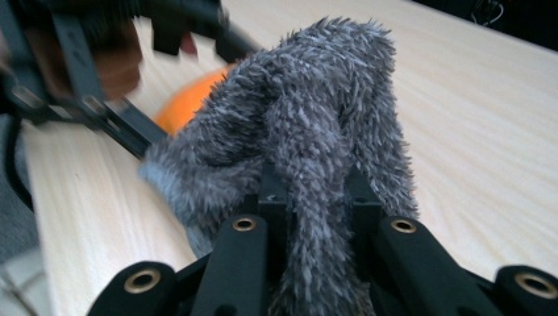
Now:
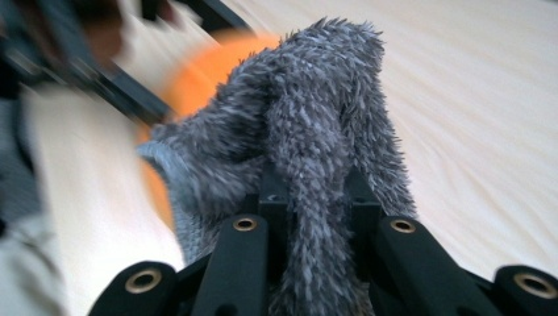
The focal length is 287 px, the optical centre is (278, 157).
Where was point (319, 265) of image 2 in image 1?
moved
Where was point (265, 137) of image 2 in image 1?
moved
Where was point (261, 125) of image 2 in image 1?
moved
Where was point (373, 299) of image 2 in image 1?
on the gripper
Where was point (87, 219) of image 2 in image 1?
[88, 270]
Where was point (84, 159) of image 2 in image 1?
[86, 203]
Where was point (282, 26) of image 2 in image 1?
hidden
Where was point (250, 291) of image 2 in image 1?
on the gripper
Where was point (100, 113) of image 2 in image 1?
[103, 153]
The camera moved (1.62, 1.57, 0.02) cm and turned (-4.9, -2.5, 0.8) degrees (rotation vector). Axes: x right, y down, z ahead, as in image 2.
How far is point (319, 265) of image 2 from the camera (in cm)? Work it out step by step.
In image 1: it moved, so can't triangulate
Depth by eye ≈ 7.2 cm
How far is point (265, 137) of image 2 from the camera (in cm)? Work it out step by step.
In image 1: it moved, so can't triangulate
Depth by eye ≈ 9.6 cm
